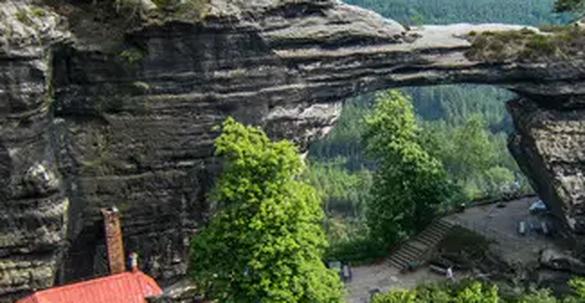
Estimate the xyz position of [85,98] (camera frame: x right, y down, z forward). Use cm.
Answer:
(-859, -226, 3353)

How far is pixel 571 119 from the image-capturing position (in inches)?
1408

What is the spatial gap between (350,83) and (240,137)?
28.6 feet

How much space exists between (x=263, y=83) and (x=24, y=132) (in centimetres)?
975

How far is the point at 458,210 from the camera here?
144 ft

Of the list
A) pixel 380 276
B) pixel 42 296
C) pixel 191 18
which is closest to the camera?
pixel 42 296

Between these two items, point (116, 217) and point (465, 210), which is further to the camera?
point (465, 210)

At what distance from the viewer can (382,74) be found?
1400 inches

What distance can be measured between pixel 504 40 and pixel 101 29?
60.0 feet

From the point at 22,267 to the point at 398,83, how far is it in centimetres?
1787

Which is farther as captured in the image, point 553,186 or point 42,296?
point 553,186

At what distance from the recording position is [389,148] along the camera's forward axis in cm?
4324

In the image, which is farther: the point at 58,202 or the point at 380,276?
the point at 380,276

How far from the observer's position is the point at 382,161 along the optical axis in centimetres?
4565

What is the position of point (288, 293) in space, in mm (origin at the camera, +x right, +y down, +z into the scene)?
(-75, 4937, 27109)

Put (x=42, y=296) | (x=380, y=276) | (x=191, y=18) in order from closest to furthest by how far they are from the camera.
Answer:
1. (x=42, y=296)
2. (x=191, y=18)
3. (x=380, y=276)

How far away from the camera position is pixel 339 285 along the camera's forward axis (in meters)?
29.1

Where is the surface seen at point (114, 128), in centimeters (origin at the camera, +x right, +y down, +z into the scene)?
(-749, -99, 3389)

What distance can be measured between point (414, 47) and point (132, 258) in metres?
15.8

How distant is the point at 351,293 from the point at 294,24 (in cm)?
1329

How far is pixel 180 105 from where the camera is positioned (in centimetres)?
3383

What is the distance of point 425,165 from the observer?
141 feet

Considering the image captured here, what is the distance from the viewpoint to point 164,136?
34.1 meters
